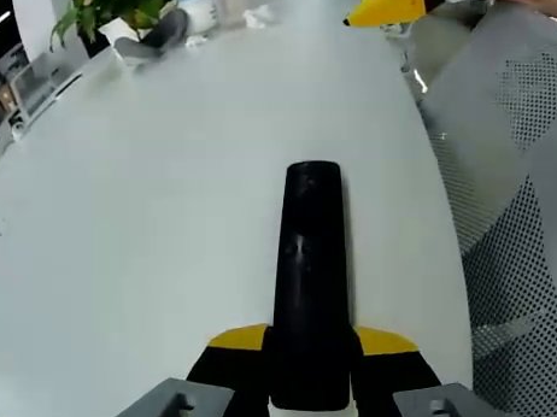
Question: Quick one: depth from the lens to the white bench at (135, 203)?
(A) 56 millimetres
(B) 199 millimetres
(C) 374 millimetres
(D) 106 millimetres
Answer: B

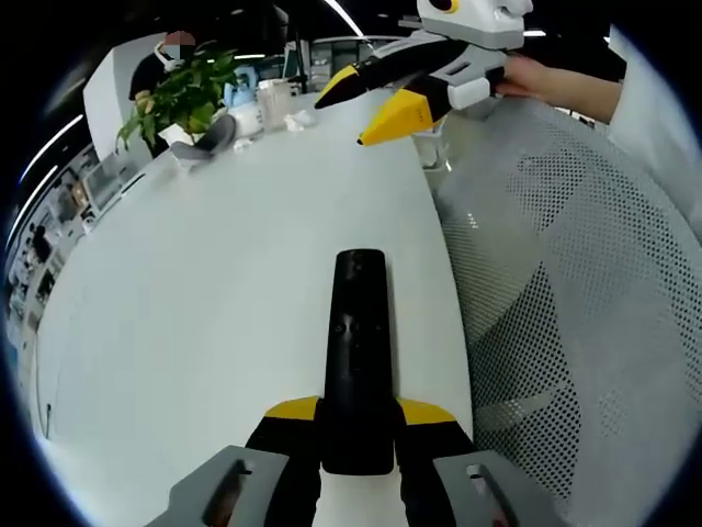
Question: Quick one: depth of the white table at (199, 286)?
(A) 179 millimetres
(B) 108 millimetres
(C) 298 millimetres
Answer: A

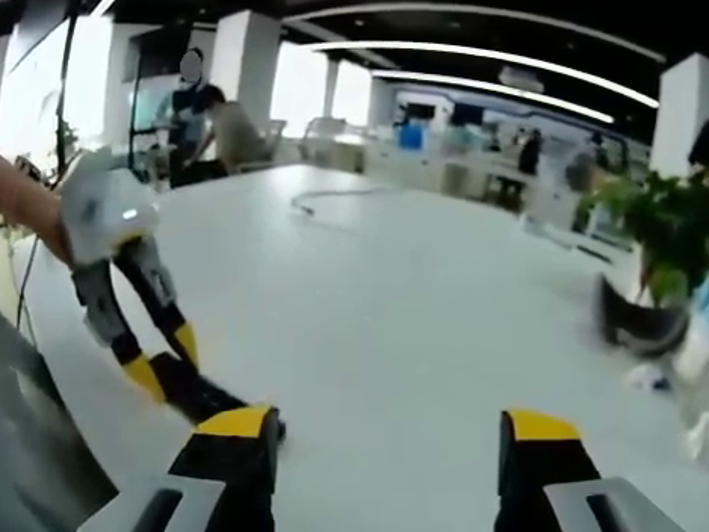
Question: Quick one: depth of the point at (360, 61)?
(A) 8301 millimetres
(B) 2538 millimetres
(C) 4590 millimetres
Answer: C

